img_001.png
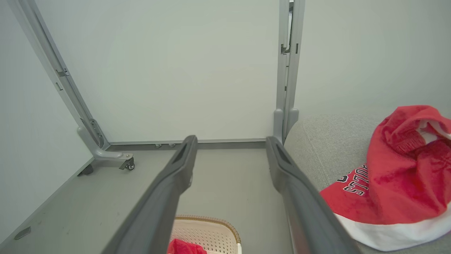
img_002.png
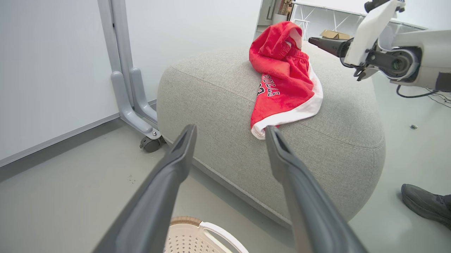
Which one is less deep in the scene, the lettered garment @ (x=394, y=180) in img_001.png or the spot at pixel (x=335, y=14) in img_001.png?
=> It looks like the lettered garment @ (x=394, y=180) in img_001.png is nearer.
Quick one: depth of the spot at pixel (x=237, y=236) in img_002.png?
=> Somewhere near 434mm.
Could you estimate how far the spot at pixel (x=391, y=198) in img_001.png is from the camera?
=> It's 214mm away.
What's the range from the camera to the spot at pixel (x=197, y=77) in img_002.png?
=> About 404mm.
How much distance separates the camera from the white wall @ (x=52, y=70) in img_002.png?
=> Its depth is about 434mm.
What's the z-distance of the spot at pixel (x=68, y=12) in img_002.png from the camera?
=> 413mm from the camera.
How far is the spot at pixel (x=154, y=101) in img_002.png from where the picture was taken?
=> The spot at pixel (x=154, y=101) in img_002.png sits about 764mm away.
